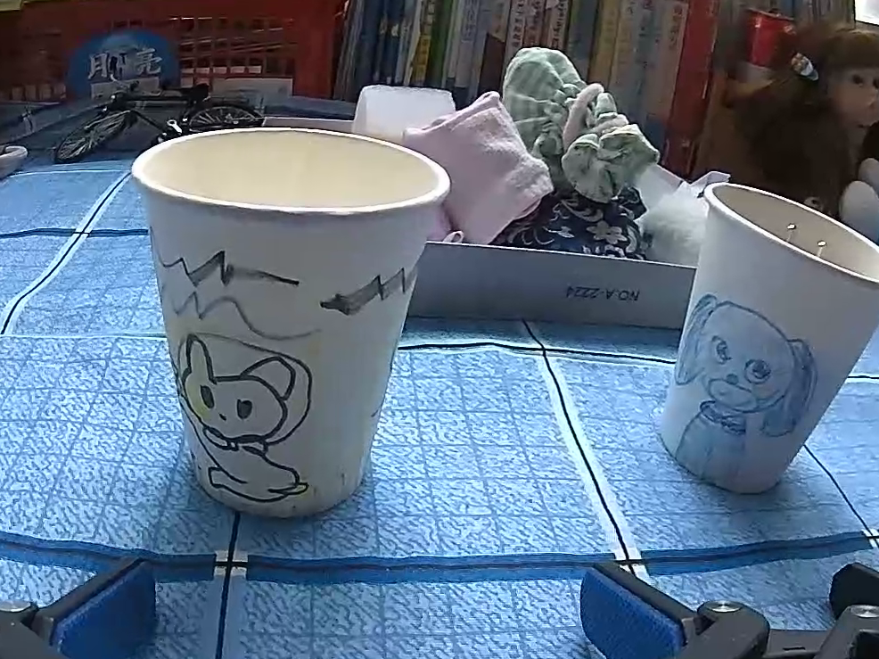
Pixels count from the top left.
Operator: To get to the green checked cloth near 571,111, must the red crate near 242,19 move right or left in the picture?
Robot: Right
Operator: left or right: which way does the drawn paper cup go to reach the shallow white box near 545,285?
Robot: Right
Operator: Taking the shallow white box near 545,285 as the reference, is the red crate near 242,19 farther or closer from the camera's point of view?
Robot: Farther
